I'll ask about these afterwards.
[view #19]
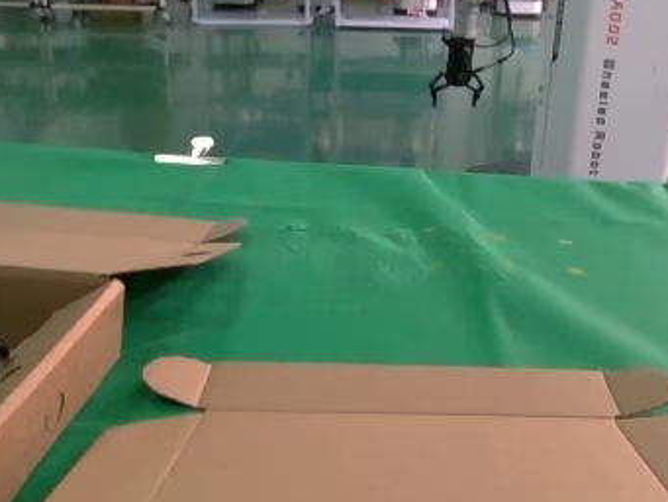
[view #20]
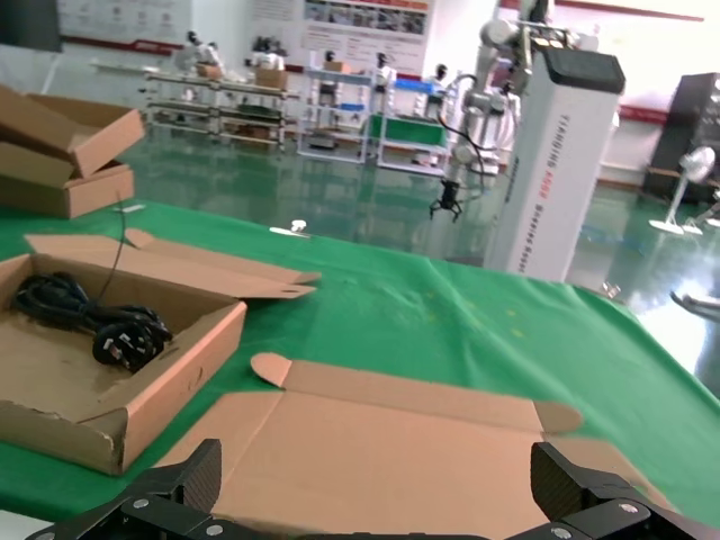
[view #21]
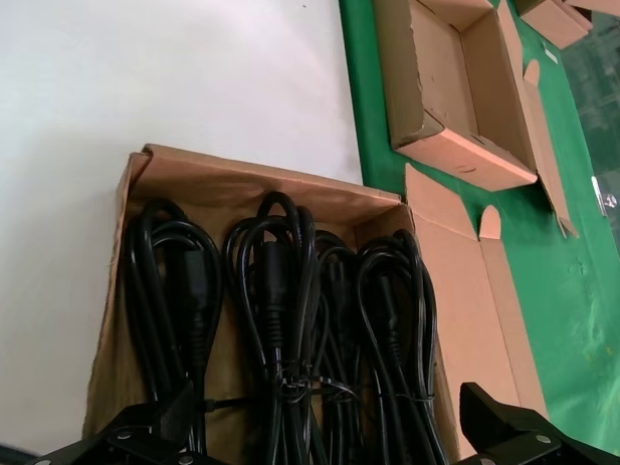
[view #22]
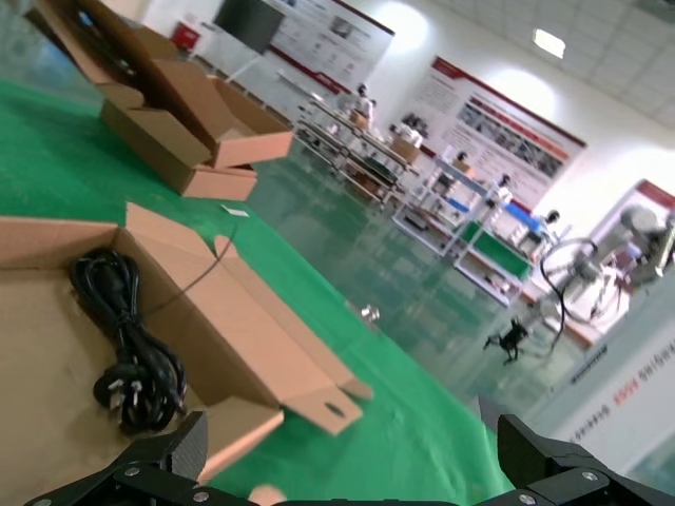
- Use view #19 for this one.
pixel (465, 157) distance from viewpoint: 3.04 m.
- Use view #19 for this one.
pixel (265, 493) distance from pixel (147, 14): 5.67 m.
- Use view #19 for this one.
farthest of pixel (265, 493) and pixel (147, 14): Pixel (147, 14).
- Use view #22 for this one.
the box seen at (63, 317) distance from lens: 0.34 m.
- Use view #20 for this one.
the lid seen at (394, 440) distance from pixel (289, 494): 0.10 m.
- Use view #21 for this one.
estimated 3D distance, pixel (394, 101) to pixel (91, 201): 0.26 m.
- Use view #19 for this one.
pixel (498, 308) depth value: 0.53 m.
